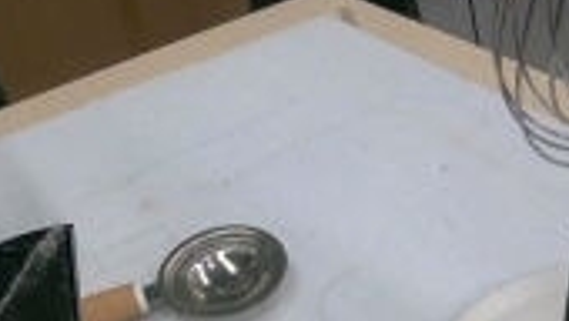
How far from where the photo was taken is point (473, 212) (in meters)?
0.43

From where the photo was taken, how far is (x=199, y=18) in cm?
210.1

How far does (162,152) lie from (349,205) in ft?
0.53

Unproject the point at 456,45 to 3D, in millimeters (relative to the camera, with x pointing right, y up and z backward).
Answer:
(150, 99, -659)

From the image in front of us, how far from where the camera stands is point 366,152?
0.51 metres

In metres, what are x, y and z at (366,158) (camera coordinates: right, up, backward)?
(0.055, 0.000, -0.498)

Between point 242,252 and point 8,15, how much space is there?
1645 millimetres

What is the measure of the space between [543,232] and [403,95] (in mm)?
186

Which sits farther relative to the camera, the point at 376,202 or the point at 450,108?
the point at 450,108

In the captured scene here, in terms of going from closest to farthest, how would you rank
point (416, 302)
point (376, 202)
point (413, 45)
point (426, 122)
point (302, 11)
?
point (416, 302)
point (376, 202)
point (426, 122)
point (413, 45)
point (302, 11)

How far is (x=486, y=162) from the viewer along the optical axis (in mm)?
477

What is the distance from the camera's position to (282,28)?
74.8 centimetres

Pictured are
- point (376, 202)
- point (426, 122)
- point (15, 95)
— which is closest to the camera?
point (376, 202)

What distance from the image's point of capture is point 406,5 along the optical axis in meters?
1.55

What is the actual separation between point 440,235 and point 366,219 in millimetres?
46

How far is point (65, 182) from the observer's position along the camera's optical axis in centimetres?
52.6

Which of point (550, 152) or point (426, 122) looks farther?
point (426, 122)

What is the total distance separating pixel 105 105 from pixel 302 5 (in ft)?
0.89

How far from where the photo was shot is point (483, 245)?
40.8 centimetres

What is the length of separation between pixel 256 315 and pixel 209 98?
263 millimetres

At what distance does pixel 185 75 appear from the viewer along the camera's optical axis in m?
0.65

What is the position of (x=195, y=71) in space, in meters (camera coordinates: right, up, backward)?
(-0.079, 0.077, -0.650)

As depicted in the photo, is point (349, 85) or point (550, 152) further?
point (349, 85)
